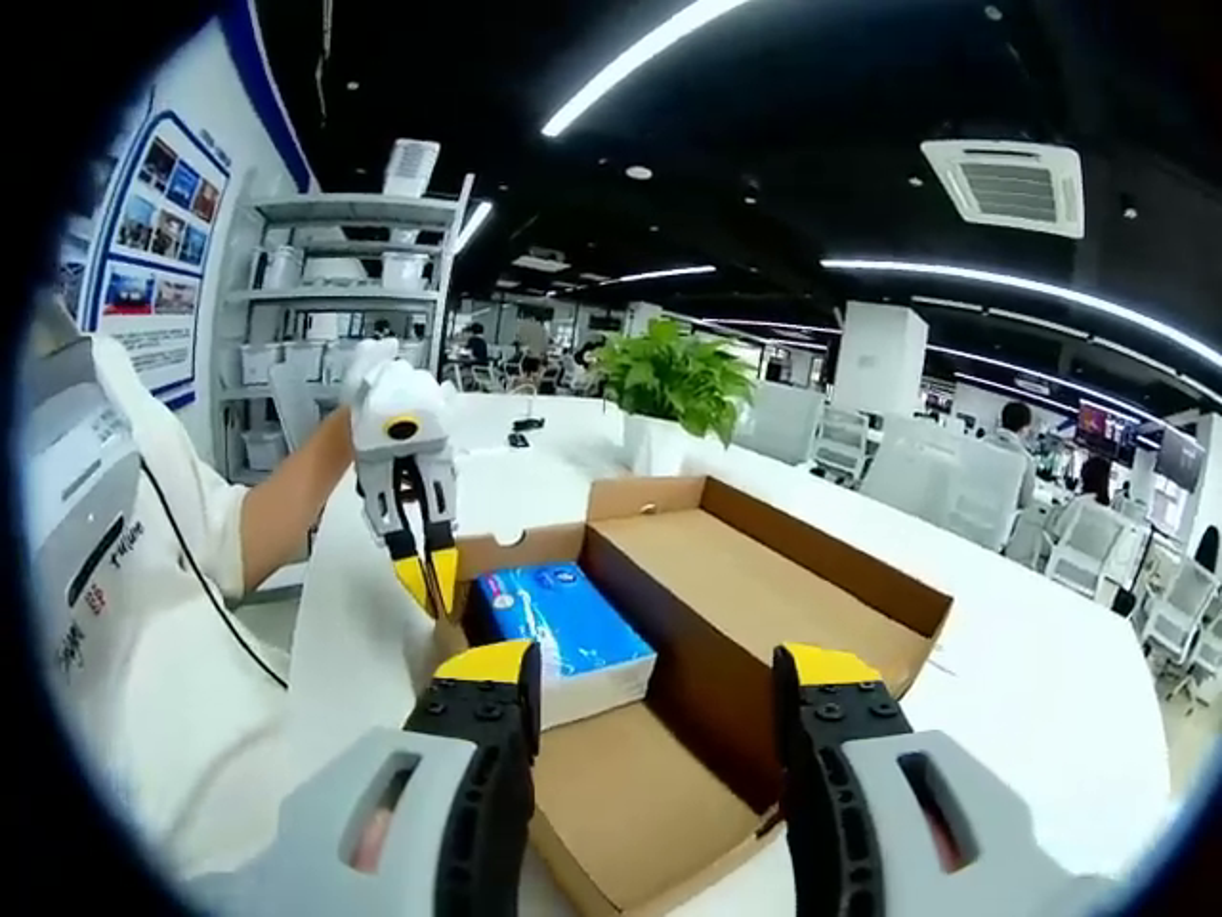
Let me know the length of the plant located at (669, 373). Measure in cm. Reply in plain English.
Answer: The physical length of the plant located at (669, 373) comes to roughly 31.2 centimetres.
Judging by the image, how wide do you think the plant located at (669, 373) is (cm)? Reply in plain English.
Answer: For the plant located at (669, 373), the width is 18.7 centimetres.
Say the depth of the plant located at (669, 373). Measure in cm. Reply in plain English.
Answer: The estimated depth of the plant located at (669, 373) from the camera is 79.5 centimetres.
